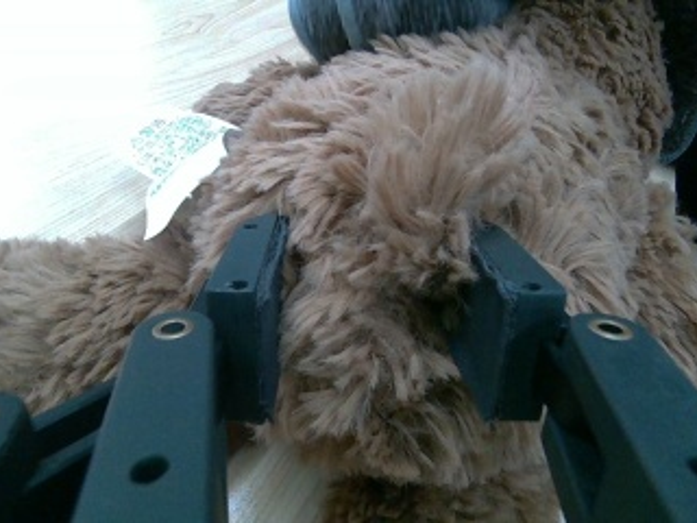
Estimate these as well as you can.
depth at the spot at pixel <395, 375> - 9.4 cm
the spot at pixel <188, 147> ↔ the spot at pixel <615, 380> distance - 15.9 cm
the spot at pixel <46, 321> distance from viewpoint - 12.8 cm
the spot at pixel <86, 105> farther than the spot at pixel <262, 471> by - 12.3 cm
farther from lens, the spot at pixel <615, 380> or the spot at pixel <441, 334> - the spot at pixel <441, 334>
